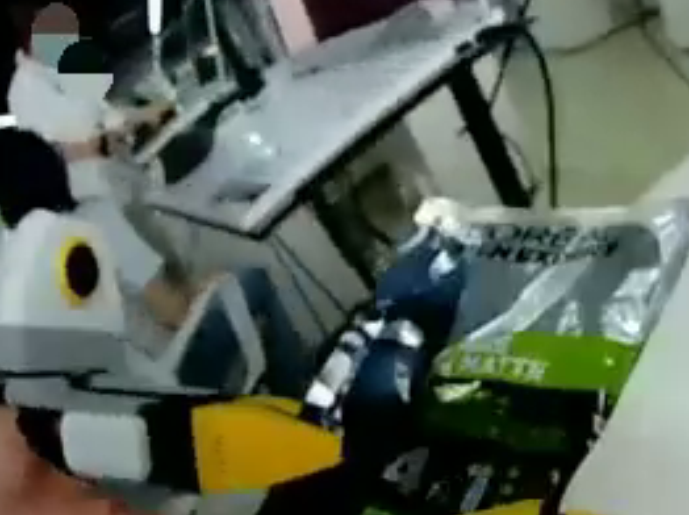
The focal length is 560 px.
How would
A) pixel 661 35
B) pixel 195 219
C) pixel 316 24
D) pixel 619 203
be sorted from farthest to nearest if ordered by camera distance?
pixel 661 35 → pixel 619 203 → pixel 316 24 → pixel 195 219

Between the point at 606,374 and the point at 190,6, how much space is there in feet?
4.113

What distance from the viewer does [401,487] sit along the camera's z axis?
174 millimetres

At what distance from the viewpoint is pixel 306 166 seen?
13.37 inches

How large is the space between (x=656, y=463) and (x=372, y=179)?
6.331 feet

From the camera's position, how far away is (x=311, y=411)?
193 mm

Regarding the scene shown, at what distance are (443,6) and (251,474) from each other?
1.167 ft

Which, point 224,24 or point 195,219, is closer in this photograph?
point 195,219

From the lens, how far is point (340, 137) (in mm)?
349

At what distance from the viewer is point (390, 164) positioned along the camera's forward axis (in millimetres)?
1959

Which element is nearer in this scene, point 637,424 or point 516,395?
point 516,395

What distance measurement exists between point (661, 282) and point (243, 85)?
1.178 metres

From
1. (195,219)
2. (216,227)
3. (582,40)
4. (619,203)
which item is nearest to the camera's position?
(216,227)

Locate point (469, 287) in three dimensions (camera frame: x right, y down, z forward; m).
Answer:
(0.042, 0.010, 0.184)

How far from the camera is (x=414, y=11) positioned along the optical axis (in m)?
0.408

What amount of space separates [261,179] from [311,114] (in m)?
0.092

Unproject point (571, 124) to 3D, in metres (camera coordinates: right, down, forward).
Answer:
(1.012, -0.616, 2.332)

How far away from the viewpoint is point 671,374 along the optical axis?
216mm

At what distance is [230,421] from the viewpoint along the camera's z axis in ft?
0.572

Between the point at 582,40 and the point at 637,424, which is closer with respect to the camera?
the point at 637,424

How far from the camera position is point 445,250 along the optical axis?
0.658ft

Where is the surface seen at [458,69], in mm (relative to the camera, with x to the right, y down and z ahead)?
(78, -139, 389)

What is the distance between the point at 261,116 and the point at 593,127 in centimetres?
206.4
